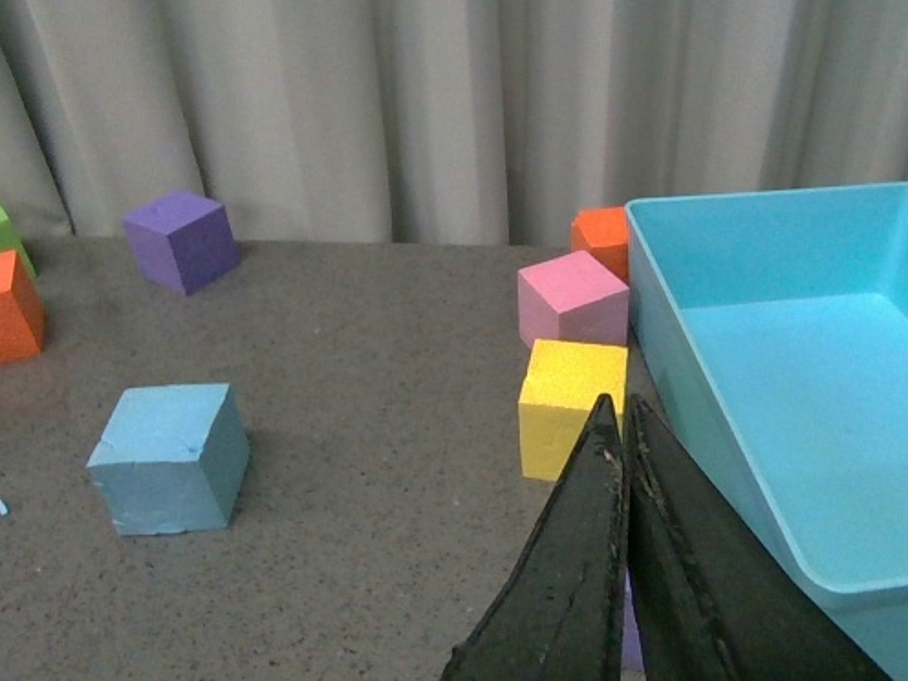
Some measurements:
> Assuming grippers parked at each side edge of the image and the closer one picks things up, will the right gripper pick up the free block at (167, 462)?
No.
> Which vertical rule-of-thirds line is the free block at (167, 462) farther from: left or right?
Right.
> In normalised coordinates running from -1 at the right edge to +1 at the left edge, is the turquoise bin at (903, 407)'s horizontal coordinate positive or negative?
Negative.
